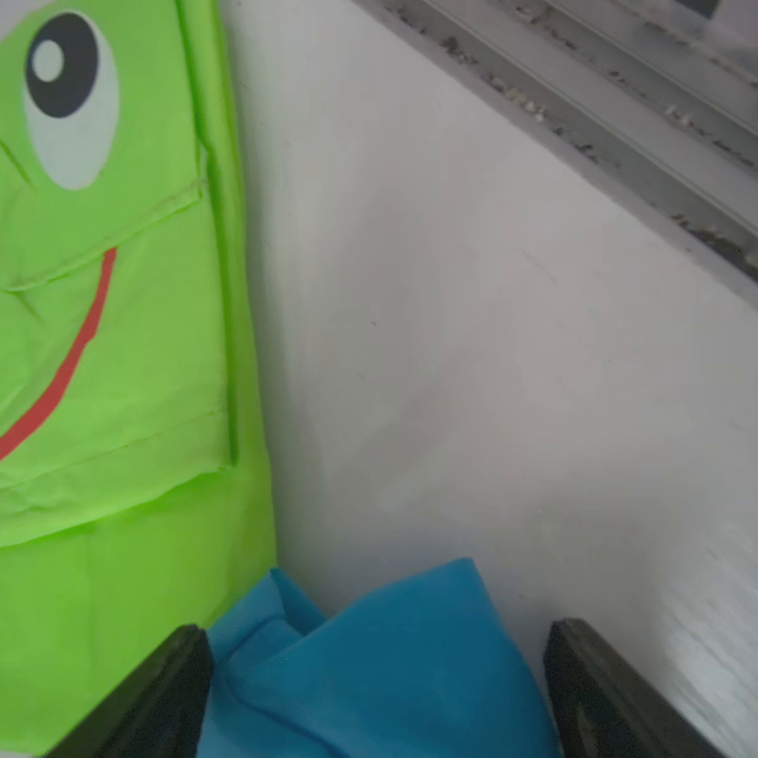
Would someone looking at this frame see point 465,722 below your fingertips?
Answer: Yes
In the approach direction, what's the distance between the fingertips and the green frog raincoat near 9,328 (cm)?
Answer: 7.1 centimetres
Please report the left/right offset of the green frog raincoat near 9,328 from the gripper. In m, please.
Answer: Left by 0.112 metres
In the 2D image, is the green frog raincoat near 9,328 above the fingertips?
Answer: Yes
